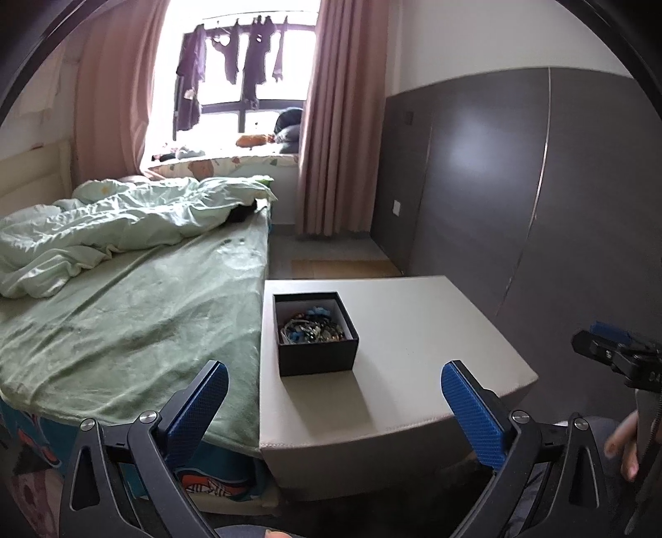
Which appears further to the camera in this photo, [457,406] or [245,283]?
[245,283]

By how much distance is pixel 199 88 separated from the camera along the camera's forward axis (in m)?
1.48

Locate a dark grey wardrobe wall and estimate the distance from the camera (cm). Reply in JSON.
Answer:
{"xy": [517, 199], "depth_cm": 65.4}

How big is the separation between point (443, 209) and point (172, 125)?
274.2cm

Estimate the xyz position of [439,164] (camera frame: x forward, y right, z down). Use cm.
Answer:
(107.3, 52.3, -61.0)

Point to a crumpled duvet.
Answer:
(116, 224)

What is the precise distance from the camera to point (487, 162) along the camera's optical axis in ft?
2.51

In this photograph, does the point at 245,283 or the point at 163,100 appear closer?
the point at 245,283

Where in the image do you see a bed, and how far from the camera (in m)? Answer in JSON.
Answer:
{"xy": [124, 298], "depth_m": 0.408}

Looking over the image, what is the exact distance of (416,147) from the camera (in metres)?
1.24

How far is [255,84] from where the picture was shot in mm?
1580

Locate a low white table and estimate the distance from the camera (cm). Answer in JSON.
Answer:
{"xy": [414, 331], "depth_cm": 42.1}

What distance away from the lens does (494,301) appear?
80.5 centimetres

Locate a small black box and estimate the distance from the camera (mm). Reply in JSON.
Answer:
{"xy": [317, 333], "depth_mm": 351}

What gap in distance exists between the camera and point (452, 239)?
1.05 meters

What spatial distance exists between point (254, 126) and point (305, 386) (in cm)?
275.9

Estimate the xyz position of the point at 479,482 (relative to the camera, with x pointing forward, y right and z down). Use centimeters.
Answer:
(48.3, 42.5, 56.5)

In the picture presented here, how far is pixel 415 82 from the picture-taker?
1152 mm

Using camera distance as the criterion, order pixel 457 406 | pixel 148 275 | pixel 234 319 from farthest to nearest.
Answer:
pixel 148 275
pixel 234 319
pixel 457 406

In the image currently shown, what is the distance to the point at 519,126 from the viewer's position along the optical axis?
1.832ft

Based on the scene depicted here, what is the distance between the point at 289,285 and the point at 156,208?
622mm

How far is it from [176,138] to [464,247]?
9.439 ft
